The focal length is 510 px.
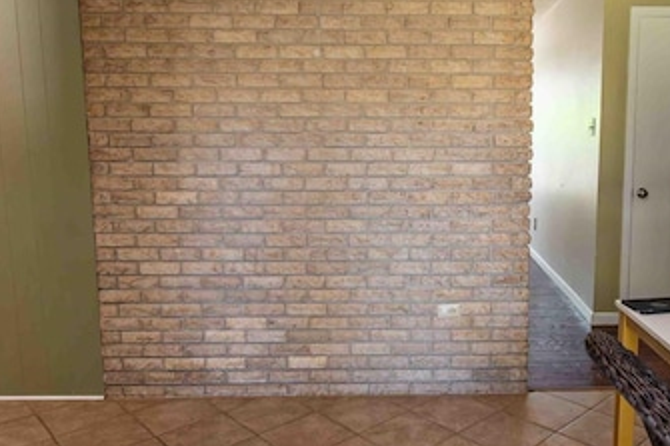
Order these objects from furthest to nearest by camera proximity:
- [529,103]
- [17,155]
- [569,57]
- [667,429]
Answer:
1. [569,57]
2. [17,155]
3. [529,103]
4. [667,429]

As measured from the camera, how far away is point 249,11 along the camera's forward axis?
269 cm

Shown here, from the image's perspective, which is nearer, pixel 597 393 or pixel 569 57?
pixel 597 393

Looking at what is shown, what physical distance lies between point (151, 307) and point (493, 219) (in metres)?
1.87

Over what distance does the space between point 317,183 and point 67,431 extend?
1660 millimetres

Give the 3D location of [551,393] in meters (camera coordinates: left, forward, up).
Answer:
(-1.20, 2.70, -0.93)

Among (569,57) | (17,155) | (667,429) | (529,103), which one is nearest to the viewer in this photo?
(667,429)

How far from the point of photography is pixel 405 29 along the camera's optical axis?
2.57 meters

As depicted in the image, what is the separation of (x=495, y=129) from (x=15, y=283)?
264 cm

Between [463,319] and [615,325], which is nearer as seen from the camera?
[463,319]

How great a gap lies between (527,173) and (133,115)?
2.07 meters

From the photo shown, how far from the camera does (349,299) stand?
282cm

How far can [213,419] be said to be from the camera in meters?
2.81

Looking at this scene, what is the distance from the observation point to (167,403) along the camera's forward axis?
3032 mm

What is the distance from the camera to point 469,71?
2539mm

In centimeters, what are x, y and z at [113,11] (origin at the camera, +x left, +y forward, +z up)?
(108, 281, 109)

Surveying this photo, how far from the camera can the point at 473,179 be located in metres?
2.62

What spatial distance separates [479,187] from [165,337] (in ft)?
6.09

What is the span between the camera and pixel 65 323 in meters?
3.11

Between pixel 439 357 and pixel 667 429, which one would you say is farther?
pixel 439 357

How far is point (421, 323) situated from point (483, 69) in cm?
139

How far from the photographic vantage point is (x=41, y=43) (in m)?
2.90

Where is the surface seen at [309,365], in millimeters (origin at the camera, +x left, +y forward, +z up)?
(98, 2908, -752)
